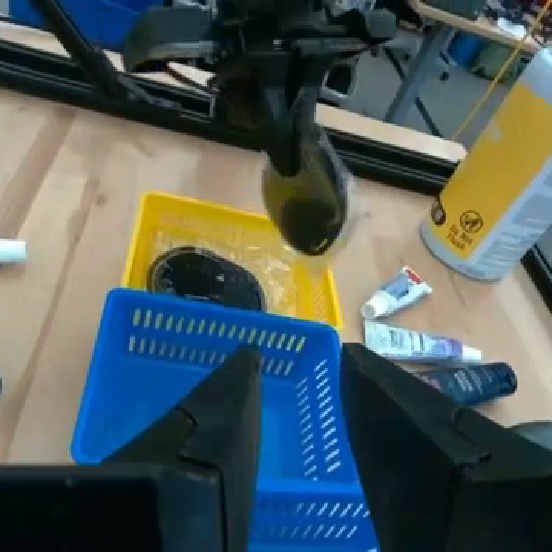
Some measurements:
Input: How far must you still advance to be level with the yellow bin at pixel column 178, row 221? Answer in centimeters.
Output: Close to 29.3 cm.
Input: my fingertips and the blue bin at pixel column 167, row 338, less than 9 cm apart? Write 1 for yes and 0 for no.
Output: 0
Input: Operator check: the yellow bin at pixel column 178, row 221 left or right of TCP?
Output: Pretty sure it's left.
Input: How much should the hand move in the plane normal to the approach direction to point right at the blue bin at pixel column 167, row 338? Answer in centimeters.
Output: The sideways and vertical offset from the gripper's axis to the blue bin at pixel column 167, row 338 is 6.6 cm to the left and 9.7 cm down.
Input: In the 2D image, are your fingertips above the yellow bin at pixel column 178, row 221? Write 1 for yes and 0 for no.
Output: 0.
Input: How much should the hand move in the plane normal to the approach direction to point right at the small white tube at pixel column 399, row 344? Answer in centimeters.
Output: Go 11.3 cm to the right and 14.1 cm down.
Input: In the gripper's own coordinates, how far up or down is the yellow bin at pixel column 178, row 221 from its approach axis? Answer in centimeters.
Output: The TCP, moving up or down in the gripper's own frame to center on the yellow bin at pixel column 178, row 221, needs to go 4.1 cm down.
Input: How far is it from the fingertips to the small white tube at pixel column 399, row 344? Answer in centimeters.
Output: About 32.8 cm.
